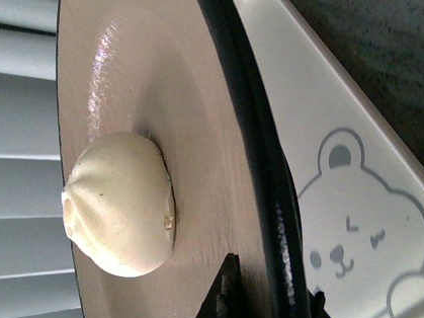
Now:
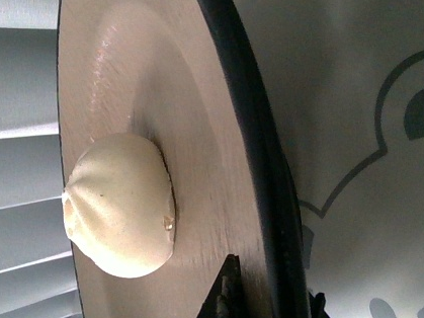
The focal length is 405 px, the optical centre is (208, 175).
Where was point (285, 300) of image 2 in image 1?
on the gripper
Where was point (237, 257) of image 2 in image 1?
on the gripper
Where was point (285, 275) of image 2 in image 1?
on the gripper
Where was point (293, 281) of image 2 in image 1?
on the gripper
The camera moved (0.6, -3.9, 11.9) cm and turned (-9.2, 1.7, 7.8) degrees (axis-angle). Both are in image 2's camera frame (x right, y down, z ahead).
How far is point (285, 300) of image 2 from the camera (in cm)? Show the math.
In image 1: it moves with the camera, so can't triangulate
Depth: about 6.3 cm
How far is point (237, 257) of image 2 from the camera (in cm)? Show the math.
In image 1: it moves with the camera, so can't triangulate
Depth: about 9.4 cm
